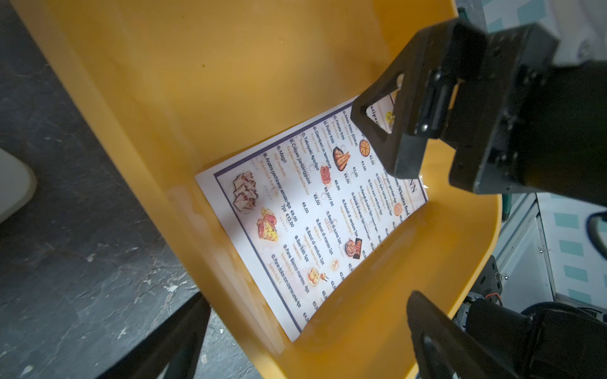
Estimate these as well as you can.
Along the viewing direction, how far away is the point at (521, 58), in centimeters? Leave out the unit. 8.8
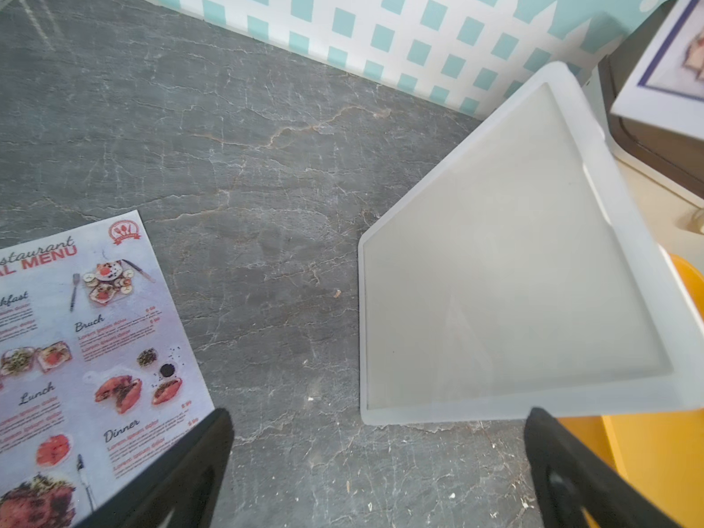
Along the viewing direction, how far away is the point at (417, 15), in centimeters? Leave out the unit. 41.5
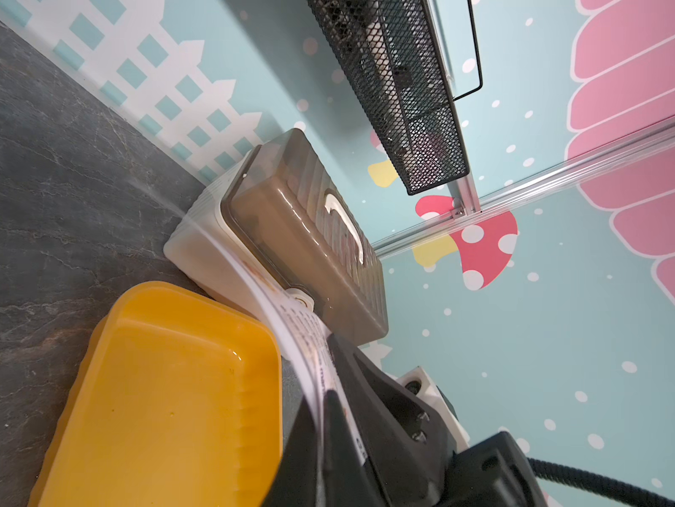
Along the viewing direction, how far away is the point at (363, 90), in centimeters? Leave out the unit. 29.5
